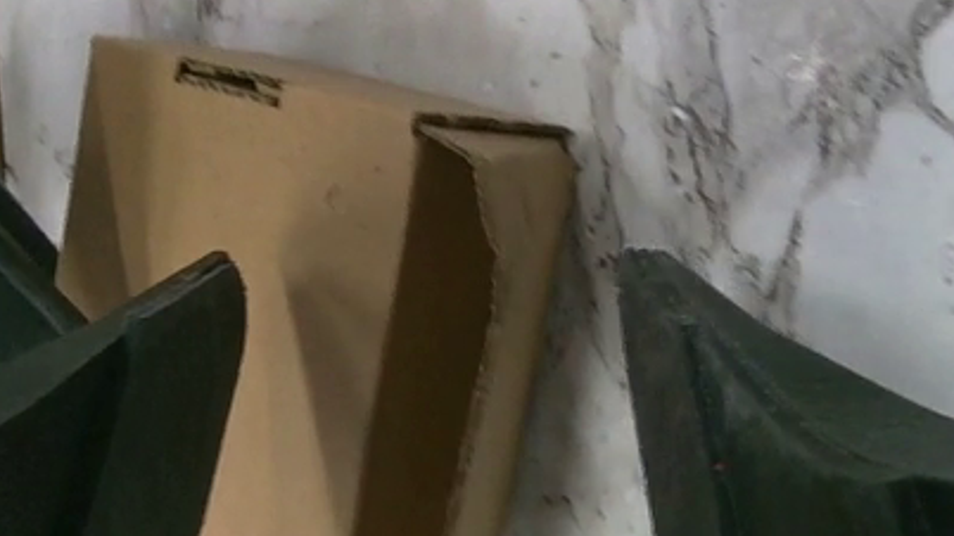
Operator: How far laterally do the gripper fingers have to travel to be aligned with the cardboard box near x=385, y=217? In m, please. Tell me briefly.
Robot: It's 0.007 m left.
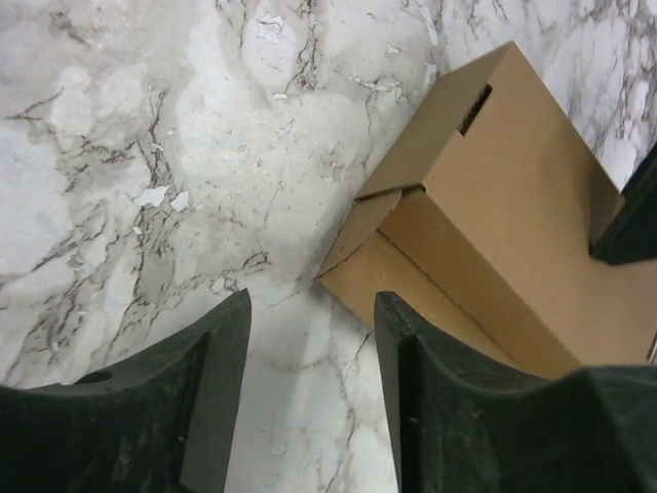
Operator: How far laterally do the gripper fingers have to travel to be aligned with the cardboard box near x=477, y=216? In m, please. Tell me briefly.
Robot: It's 0.068 m right.
